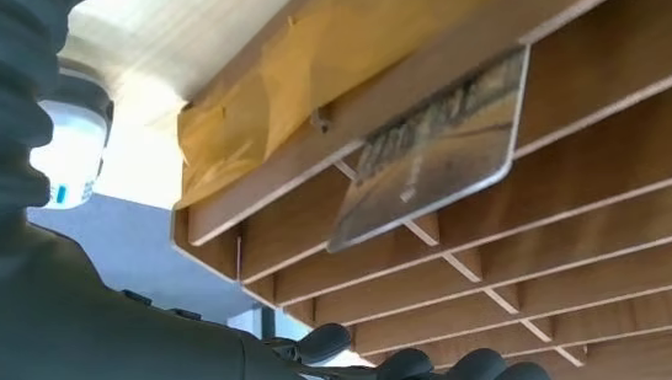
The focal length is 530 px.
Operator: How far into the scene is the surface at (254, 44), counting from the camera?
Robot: Somewhere near 22.1 cm.
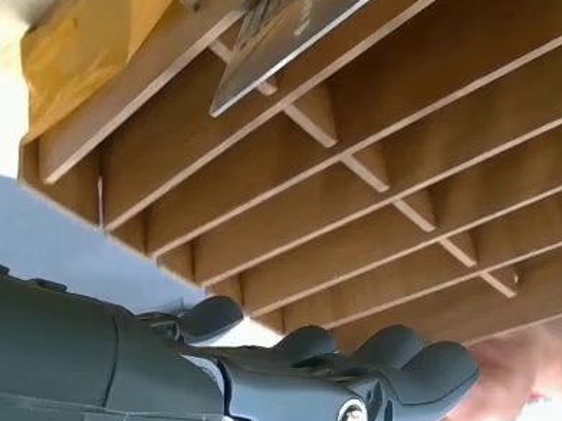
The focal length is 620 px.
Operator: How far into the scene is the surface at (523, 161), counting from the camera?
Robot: Somewhere near 19.3 cm.
